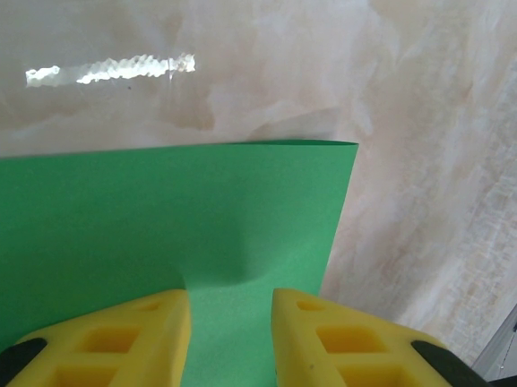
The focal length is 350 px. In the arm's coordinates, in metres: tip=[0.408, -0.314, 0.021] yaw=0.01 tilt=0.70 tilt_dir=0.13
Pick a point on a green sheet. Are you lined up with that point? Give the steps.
Green sheet: pixel (80, 234)
Going straight down, the gripper lands at: (214, 293)
Gap right in the image ≈ -0.032 m
Gap up in the image ≈ 0.029 m
Image right, in the arm's axes = (cos(yaw), sin(yaw)) = (cos(0.01), sin(0.01)) = (1.000, 0.010)
Image up, in the arm's axes = (-sin(yaw), cos(yaw)) = (-0.010, 1.000)
Move = gap right × image right + gap up × image up = -0.032 × (1.000, 0.010) + 0.029 × (-0.010, 1.000) = (-0.032, 0.029) m
Target = tip + move = (0.408, -0.314) + (-0.032, 0.029) = (0.376, -0.285) m
Distance to move = √((-0.032)² + 0.029²) = 0.043 m
Lined up (within 0.02 m)? 0.043 ≥ 0.02, so no
